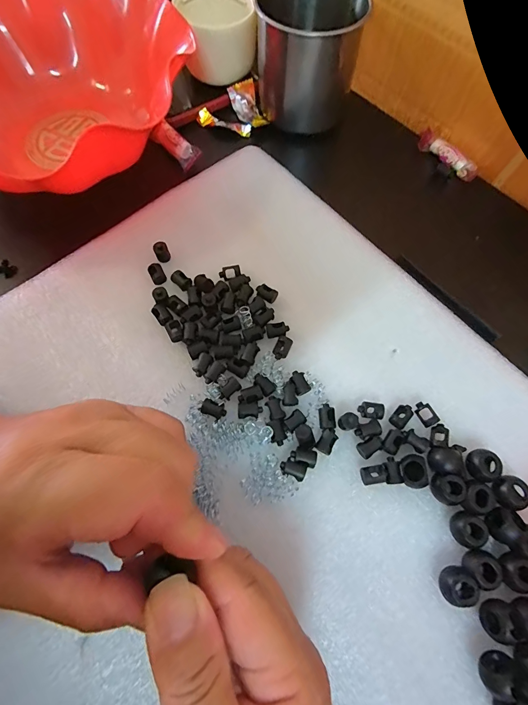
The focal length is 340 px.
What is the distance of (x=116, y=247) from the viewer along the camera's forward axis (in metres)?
0.25

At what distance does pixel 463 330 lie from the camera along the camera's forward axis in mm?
229

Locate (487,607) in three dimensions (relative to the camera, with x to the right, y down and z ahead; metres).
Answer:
(0.113, 0.129, 0.173)

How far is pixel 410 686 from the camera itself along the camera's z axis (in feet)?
0.56

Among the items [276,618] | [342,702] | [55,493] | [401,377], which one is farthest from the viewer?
[401,377]

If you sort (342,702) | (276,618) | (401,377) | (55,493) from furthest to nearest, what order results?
(401,377)
(342,702)
(276,618)
(55,493)

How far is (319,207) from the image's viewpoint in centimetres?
26.5

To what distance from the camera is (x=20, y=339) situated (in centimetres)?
22.3

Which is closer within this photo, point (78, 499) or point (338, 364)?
point (78, 499)

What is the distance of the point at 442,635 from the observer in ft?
0.58

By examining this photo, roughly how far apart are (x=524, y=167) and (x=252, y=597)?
1.155ft

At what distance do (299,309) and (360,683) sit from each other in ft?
0.68

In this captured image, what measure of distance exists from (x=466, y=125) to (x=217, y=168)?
21.0 cm

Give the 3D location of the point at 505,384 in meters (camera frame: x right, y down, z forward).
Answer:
(0.155, 0.021, 0.220)

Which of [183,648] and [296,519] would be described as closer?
[183,648]

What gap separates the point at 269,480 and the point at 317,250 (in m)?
0.16

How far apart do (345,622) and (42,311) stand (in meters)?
0.26

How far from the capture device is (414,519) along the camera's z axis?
0.637 feet

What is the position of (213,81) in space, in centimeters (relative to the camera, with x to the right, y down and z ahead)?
(-4.5, -23.9, 30.3)

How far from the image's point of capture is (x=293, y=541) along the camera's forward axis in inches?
7.46

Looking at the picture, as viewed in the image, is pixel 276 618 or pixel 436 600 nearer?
pixel 276 618

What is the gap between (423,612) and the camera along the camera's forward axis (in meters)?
0.18

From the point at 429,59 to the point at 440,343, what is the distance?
23.1 cm
